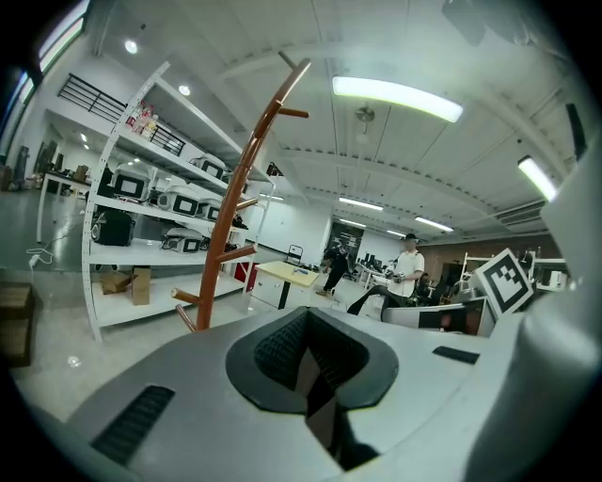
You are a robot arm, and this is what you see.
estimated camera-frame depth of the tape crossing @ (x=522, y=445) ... no tape crossing visible
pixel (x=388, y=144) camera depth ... 1.79 m
